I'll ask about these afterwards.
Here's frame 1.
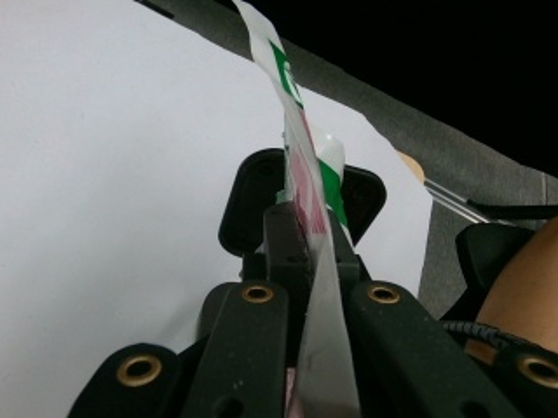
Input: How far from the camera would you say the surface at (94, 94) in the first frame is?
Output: Somewhere near 35.4 centimetres.
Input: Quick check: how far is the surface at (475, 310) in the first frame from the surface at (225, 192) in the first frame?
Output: They're about 35.7 centimetres apart.
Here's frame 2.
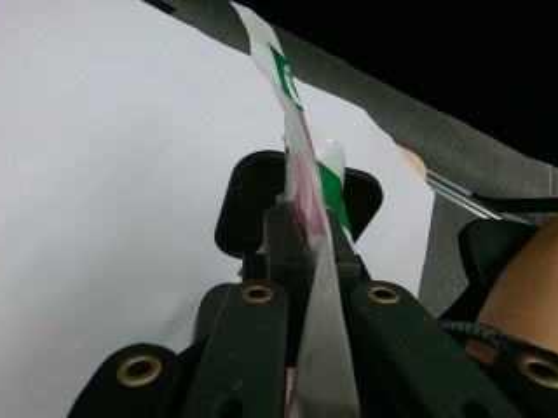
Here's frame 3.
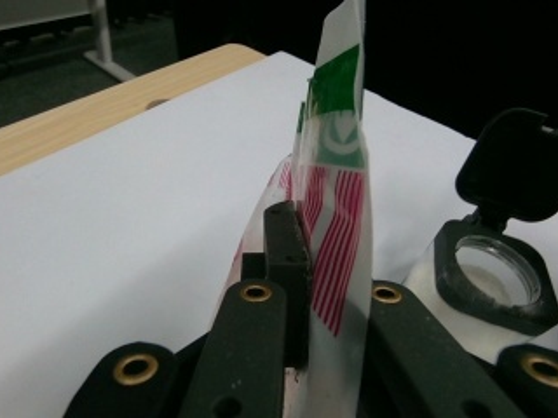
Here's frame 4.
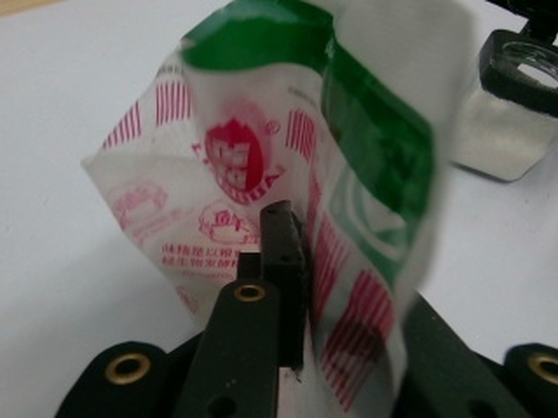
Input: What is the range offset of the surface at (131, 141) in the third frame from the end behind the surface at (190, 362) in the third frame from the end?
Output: The surface at (131, 141) in the third frame from the end is 27.6 centimetres farther back.
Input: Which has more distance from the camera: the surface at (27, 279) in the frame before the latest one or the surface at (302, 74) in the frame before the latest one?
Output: The surface at (302, 74) in the frame before the latest one is further.
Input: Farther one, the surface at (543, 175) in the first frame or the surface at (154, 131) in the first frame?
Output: Probably the surface at (543, 175) in the first frame.
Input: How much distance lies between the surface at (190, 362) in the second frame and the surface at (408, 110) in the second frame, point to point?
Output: They're about 158.9 centimetres apart.
